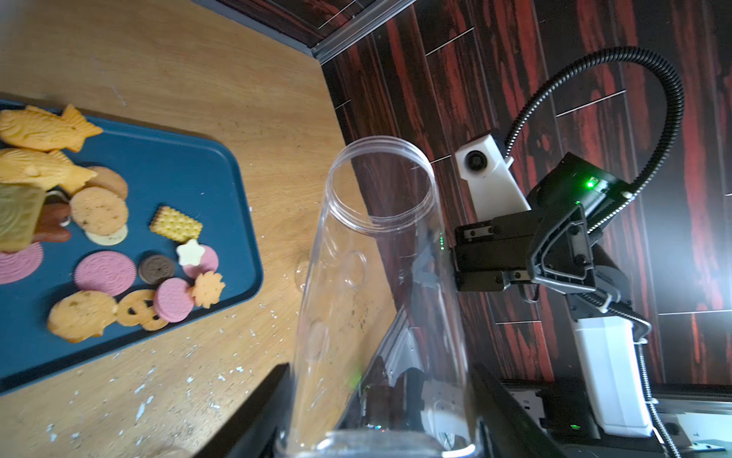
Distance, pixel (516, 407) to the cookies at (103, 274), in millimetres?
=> 361 mm
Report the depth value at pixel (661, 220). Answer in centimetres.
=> 52.7 cm
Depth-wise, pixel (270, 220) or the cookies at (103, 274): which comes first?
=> the cookies at (103, 274)
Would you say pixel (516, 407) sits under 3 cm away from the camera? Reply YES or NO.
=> NO
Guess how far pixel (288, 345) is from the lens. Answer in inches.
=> 17.0 in
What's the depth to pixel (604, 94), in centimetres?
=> 51.3 cm
